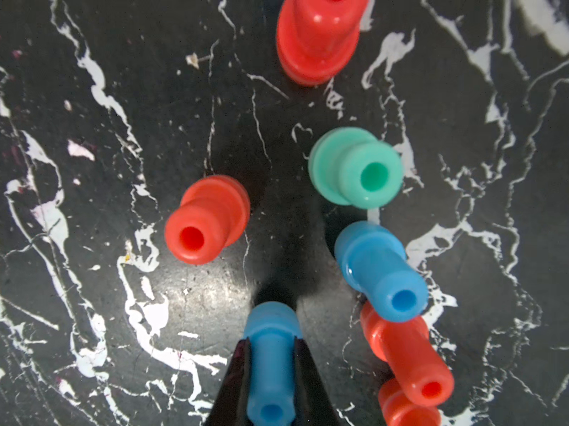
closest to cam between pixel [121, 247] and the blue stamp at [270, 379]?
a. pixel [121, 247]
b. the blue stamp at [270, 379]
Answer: b. the blue stamp at [270, 379]
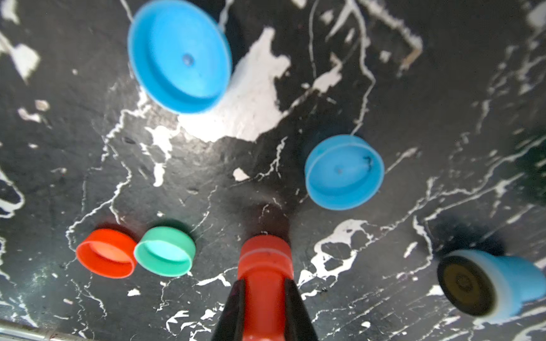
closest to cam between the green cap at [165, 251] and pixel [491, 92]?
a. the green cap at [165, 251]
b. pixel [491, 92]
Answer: b. pixel [491, 92]
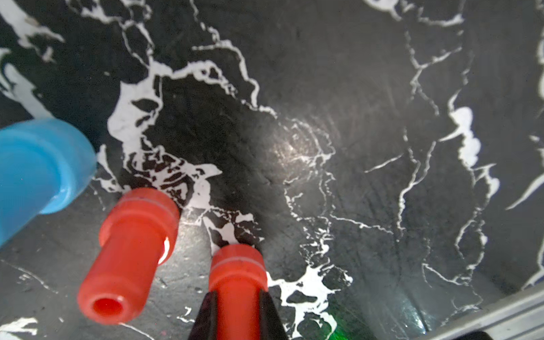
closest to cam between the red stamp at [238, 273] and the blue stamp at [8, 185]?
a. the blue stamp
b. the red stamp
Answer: a. the blue stamp
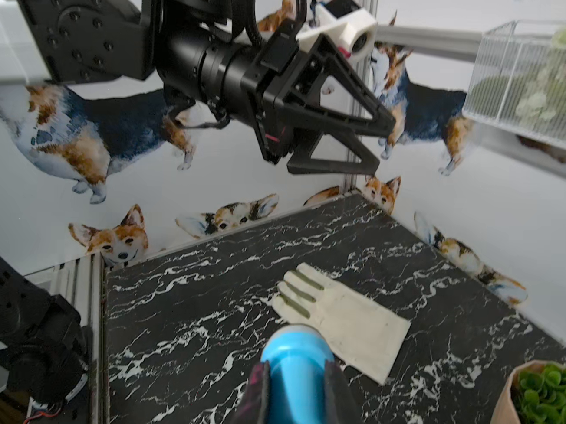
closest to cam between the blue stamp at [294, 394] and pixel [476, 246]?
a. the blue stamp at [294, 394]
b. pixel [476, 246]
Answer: a. the blue stamp at [294, 394]
